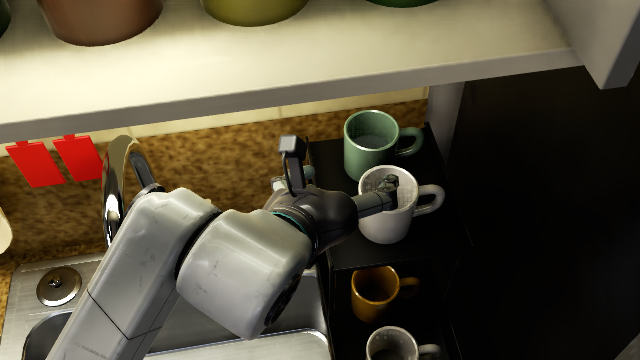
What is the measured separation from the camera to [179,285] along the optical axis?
43.3 centimetres

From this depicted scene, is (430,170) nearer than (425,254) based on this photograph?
No

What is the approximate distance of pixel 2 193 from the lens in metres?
0.842

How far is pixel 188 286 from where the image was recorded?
16.85 inches

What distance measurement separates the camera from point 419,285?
850mm

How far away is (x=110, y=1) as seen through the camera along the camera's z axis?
0.372 metres

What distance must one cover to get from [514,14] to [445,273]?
0.682 m

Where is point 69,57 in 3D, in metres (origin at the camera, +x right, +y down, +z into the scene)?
(-0.162, -0.079, 0.387)

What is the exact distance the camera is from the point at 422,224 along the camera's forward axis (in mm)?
722

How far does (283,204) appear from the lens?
0.514m

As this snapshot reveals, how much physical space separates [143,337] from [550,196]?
0.398m

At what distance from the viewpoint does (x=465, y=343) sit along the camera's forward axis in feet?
3.154

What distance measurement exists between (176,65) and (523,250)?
460mm

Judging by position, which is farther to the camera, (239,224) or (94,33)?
(239,224)

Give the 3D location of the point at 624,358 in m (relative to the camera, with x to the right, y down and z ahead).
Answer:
(0.252, 0.148, 0.495)

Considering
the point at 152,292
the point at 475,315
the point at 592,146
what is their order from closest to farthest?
the point at 152,292 < the point at 592,146 < the point at 475,315

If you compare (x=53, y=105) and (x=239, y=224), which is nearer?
(x=53, y=105)

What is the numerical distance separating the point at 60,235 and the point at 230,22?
670 mm

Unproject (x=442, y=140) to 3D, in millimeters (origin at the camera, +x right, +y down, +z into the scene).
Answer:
(188, -61, 916)

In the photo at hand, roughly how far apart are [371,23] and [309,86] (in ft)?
0.228

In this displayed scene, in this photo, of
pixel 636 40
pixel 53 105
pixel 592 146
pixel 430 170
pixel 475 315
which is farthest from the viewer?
pixel 475 315

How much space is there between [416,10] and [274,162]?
1.651 feet

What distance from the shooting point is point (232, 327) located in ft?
1.401
